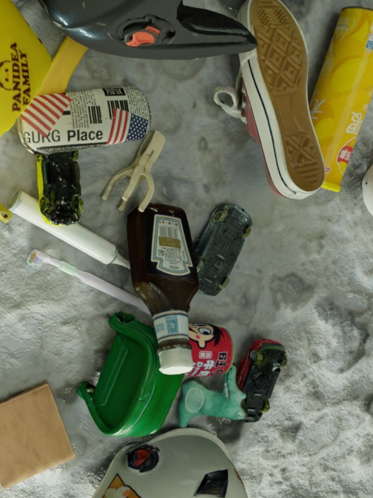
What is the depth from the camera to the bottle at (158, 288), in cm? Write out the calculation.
Edge pixels: (152, 204), (178, 375)
Real span parallel to the image plane ~ 19.7 cm
Span in the image = sqrt((178 - 152)**2 + (375 - 204)**2) = 173 px
Focal length ~ 680 px
Distance = focal length * real span / span in the image = 680 * 19.7 / 173 = 77.4 cm
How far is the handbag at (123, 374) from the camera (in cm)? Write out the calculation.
Edge pixels: (152, 327), (104, 434)
Real span parallel to the image plane ~ 14.0 cm
Span in the image = sqrt((152 - 104)**2 + (434 - 327)**2) = 117 px
Distance = focal length * real span / span in the image = 680 * 14.0 / 117 = 81.4 cm
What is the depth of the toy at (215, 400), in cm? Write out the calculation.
Edge pixels: (181, 396), (245, 396)
Real span parallel to the image plane ~ 8.5 cm
Span in the image = 245 - 181 = 64 px
Distance = focal length * real span / span in the image = 680 * 8.5 / 64 = 90.3 cm
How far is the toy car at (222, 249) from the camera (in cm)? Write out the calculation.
Edge pixels: (238, 205), (199, 292)
Real span parallel to the image plane ~ 11.9 cm
Span in the image = sqrt((238 - 199)**2 + (292 - 205)**2) = 95 px
Distance = focal length * real span / span in the image = 680 * 11.9 / 95 = 85.2 cm
